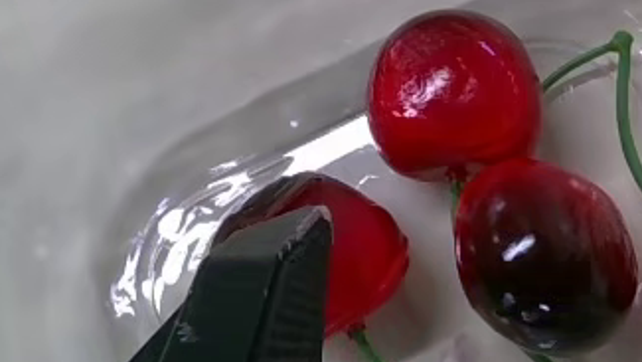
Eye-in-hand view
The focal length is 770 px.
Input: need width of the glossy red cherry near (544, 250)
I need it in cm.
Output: approximately 2.8 cm
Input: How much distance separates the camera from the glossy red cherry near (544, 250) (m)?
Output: approximately 0.117 m
